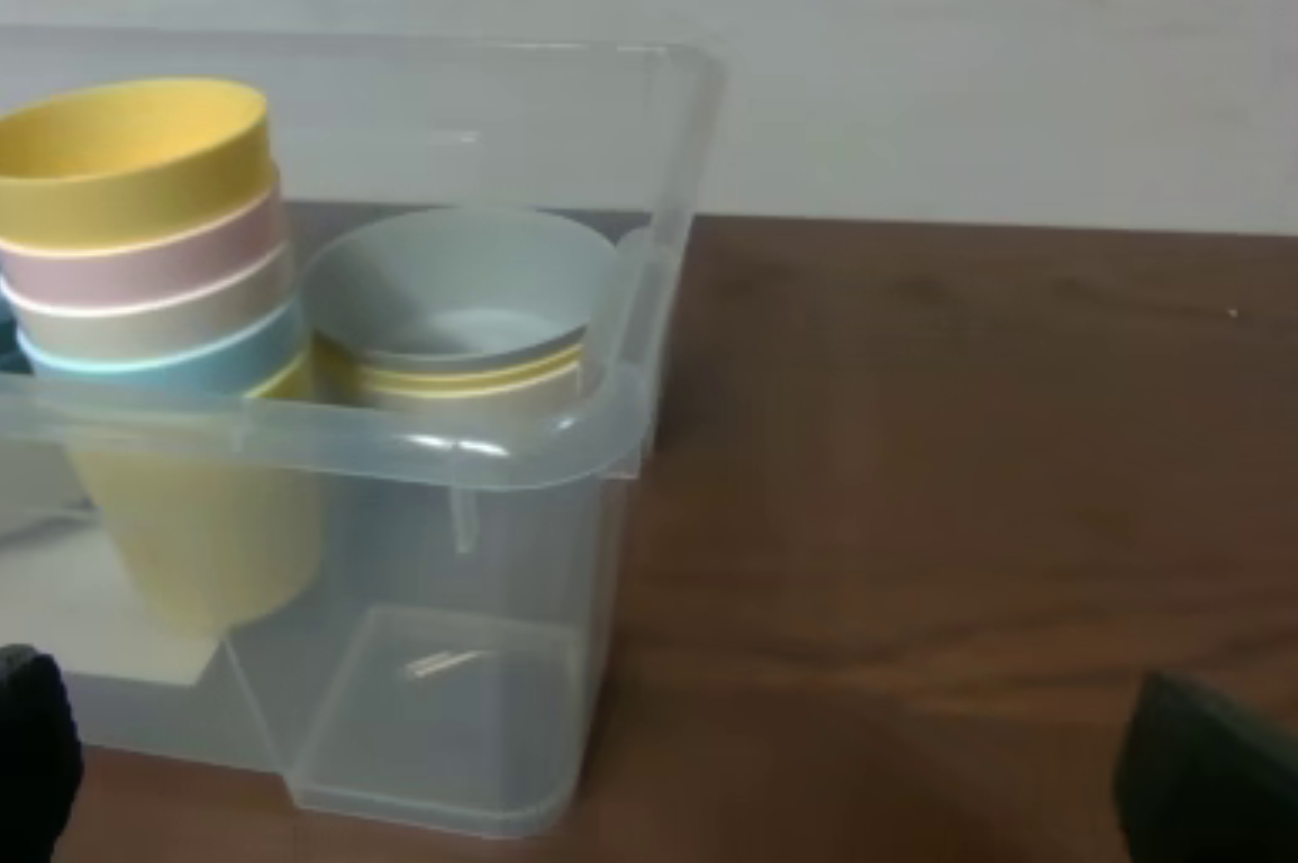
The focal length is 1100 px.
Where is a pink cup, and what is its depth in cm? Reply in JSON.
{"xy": [166, 268], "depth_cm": 25.6}
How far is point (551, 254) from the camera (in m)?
0.435
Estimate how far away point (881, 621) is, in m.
0.342
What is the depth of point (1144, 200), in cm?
58.3
